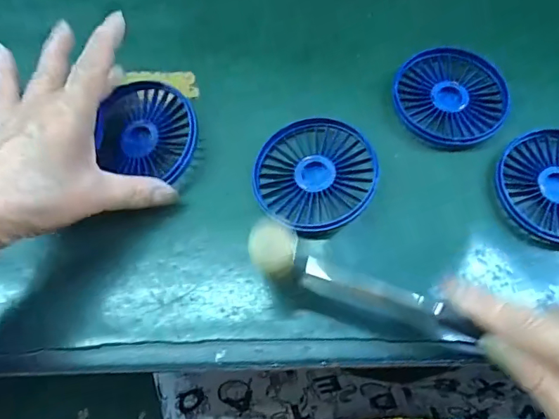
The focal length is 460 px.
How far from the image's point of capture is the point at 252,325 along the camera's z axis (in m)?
0.299

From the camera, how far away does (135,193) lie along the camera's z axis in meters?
0.302

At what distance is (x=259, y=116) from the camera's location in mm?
359

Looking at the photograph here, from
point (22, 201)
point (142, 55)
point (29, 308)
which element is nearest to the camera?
point (22, 201)

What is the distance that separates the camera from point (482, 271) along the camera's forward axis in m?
0.301

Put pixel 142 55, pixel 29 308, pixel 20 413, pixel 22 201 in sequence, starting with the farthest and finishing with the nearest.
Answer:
pixel 20 413, pixel 142 55, pixel 29 308, pixel 22 201

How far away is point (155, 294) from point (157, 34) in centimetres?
22.2

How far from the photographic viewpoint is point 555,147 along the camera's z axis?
0.323m

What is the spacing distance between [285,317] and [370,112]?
168 mm

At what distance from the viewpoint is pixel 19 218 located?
0.254 m

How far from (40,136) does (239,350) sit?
17.2 cm

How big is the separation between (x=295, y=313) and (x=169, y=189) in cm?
11.9

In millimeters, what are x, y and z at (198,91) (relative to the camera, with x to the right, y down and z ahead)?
(-64, -94, 371)

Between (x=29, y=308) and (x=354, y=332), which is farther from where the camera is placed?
(x=29, y=308)

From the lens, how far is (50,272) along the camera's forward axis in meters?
0.337

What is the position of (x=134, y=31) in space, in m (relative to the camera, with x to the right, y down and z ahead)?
(-0.121, -0.150, 0.394)

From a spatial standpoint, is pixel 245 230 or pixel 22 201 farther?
pixel 245 230

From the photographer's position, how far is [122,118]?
14.00 inches

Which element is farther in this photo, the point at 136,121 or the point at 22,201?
the point at 136,121

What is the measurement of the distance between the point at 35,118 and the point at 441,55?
0.948ft

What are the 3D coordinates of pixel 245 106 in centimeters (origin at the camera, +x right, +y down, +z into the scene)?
(-2.6, -8.1, 36.4)

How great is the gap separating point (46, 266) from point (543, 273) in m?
0.344

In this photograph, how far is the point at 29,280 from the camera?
0.331 metres
